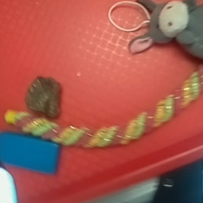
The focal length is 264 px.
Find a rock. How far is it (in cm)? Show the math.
Pixel: (44, 96)
Edge pixels: (26, 96), (60, 98)
Apparent size = sqrt((60 - 26)^2 + (98 - 96)^2) = 34 px
Physical size: about 3.2 cm
Depth = focal length * physical size / apparent size = 264 * 3.2 / 34 = 24.8 cm
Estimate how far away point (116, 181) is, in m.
0.236
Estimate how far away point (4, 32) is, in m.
0.275
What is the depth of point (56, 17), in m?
0.272
